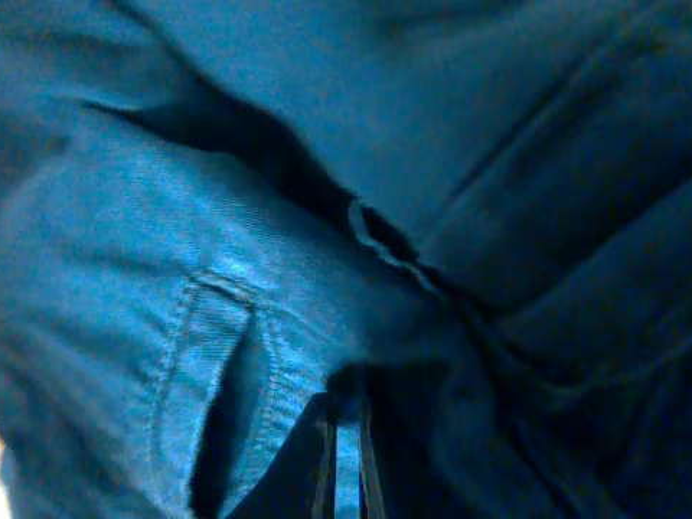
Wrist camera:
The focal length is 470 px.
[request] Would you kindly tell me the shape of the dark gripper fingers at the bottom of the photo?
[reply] Narrow and tapering towards the tips
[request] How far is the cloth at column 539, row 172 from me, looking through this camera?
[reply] ~89 mm
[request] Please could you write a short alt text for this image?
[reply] A gripper reaches towards rumpled blue fabric with stitched seams.
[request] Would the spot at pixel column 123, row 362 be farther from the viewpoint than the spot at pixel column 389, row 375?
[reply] yes
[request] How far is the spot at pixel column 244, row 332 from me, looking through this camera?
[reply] ~117 mm
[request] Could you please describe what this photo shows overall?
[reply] The photo is a close, slightly blurry view of crumpled blue fabric with seams and visible stitching. Deep folds cast dark shadows, especially towards the right side. Dark gripper fingers reach in from the bottom edge.
